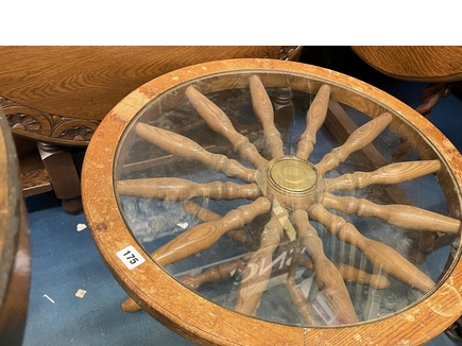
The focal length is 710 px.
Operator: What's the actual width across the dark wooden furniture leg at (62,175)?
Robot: Roughly 0.056 m.
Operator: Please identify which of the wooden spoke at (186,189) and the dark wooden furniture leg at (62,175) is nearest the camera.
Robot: The wooden spoke sits closer.
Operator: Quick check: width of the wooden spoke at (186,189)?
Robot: Around 0.029 m, I'd say.
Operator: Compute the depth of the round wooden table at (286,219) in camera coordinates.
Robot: The camera is 1.035 m from the round wooden table at (286,219).
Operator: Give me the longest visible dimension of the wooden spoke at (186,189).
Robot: It's 0.209 m long.
